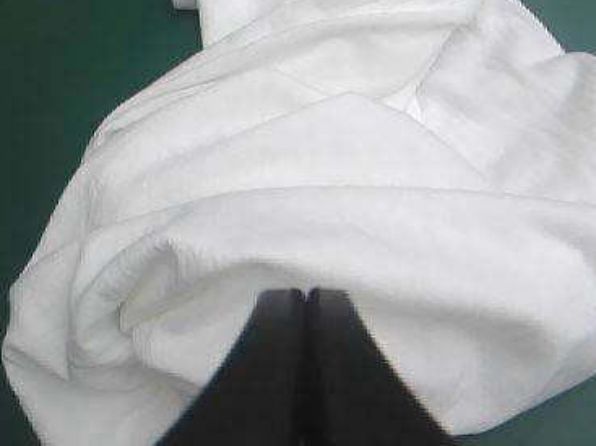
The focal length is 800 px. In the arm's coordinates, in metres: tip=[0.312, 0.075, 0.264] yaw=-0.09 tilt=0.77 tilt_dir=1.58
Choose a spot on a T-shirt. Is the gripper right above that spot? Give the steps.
T-shirt: pixel (427, 143)
Spot straight below the gripper: (341, 422)
Offset right in the image ~ 0.034 m
Offset up in the image ~ 0.098 m
Image right, in the arm's axes = (cos(yaw), sin(yaw)) = (cos(-0.09), sin(-0.09)) = (0.996, -0.090)
Image up, in the arm's axes = (-sin(yaw), cos(yaw)) = (0.090, 0.996)
Move = offset right * image right + offset up * image up = 0.034 * (0.996, -0.090) + 0.098 * (0.090, 0.996) = (0.043, 0.095) m
Target = tip + move = (0.312, 0.075) + (0.043, 0.095) = (0.355, 0.170) m
Distance to move = sqrt(0.043**2 + 0.095**2) = 0.104 m
Lined up (within 0.02 m)? 0.104 >= 0.02, so no
